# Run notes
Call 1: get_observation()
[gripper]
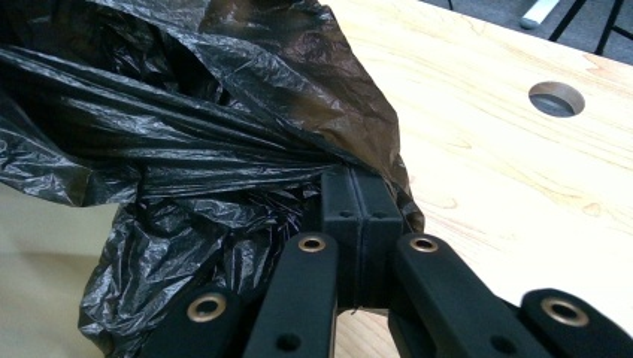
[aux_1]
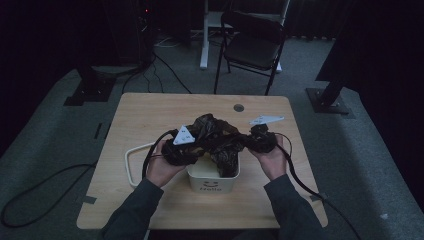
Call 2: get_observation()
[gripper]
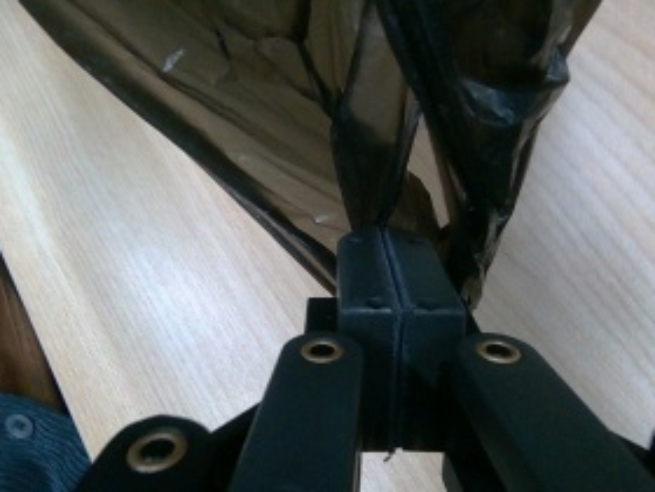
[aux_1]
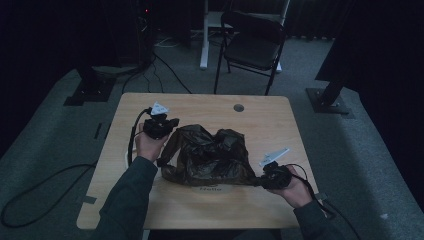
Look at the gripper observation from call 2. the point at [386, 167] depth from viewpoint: 0.099 m
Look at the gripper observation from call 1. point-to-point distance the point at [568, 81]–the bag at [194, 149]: 0.387 m
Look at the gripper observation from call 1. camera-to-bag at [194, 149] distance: 0.115 m
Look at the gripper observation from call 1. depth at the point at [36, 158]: 0.095 m
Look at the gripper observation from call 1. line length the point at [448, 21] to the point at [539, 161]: 0.219 m
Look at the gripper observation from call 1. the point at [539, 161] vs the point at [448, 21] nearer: The point at [539, 161]
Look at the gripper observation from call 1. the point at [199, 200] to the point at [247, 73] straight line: 0.052 m
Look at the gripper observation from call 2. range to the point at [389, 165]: 0.098 m
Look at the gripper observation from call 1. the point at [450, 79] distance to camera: 0.352 m
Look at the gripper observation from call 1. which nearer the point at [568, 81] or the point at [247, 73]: The point at [247, 73]
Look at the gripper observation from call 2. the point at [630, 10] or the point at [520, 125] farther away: The point at [630, 10]
